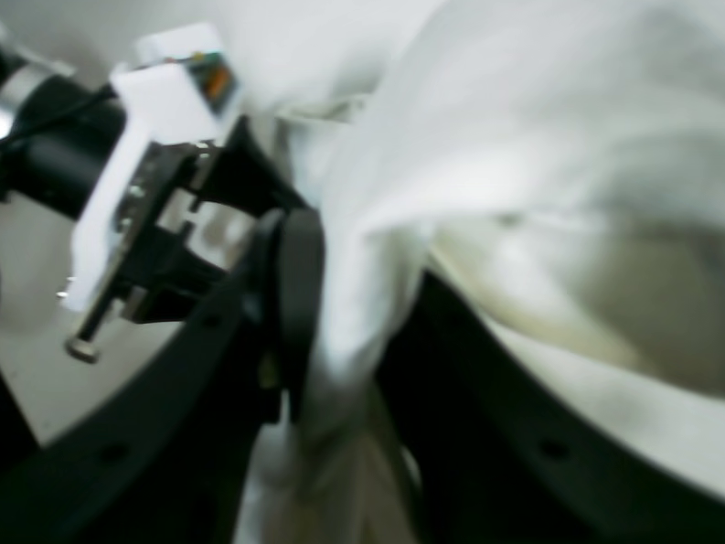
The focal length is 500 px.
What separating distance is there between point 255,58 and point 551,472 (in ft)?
1.223

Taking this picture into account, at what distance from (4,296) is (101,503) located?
1.412 ft

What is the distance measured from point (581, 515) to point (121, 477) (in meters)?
0.048

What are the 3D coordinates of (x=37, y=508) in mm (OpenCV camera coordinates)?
(-32, 24, 48)

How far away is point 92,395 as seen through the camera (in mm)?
332

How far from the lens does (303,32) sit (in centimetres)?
35.9

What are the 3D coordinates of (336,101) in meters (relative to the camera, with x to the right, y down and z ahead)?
(-0.017, -0.112, 0.329)

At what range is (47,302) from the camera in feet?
1.217

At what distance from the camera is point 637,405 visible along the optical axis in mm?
229

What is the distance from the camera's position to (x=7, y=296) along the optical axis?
387 mm

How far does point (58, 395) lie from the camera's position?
0.342 m

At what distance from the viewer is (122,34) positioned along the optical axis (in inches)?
16.90

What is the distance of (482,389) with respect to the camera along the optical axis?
6.9 centimetres

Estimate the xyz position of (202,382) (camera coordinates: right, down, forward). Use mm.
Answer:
(-22, 15, 69)

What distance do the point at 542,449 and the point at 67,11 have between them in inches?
22.82

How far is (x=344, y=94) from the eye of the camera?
331 millimetres

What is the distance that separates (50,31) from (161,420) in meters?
0.553
